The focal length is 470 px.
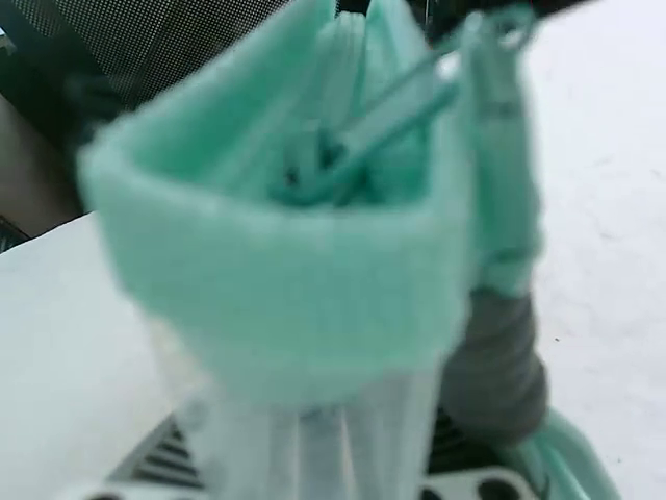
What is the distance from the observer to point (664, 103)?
13.09 inches

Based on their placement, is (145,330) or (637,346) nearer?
(637,346)

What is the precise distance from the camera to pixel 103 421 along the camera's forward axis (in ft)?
0.920

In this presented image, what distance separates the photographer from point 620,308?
0.243 m

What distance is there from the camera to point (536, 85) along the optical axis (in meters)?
0.383

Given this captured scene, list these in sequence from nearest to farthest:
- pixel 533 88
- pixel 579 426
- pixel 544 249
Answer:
pixel 579 426 < pixel 544 249 < pixel 533 88

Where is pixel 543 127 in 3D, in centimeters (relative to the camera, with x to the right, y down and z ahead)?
(15.5, -9.2, 34.9)

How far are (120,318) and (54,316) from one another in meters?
0.060

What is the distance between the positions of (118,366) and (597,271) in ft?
0.971

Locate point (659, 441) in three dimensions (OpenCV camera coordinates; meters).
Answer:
(0.138, 0.081, 0.199)

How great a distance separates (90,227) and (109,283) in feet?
0.280

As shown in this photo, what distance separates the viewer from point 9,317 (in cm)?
36.4

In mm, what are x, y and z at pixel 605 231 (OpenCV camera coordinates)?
(159, -11, 276)

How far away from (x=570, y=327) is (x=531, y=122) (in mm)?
181

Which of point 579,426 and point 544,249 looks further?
point 544,249

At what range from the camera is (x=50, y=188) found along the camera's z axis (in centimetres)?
108.4

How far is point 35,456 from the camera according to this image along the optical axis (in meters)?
0.276

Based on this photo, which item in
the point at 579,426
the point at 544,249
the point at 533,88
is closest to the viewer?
the point at 579,426

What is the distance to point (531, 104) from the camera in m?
0.371

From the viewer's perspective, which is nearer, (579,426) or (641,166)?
(579,426)

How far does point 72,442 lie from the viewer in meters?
0.277

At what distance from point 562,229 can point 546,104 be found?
0.429 feet

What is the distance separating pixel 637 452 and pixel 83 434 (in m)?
0.288
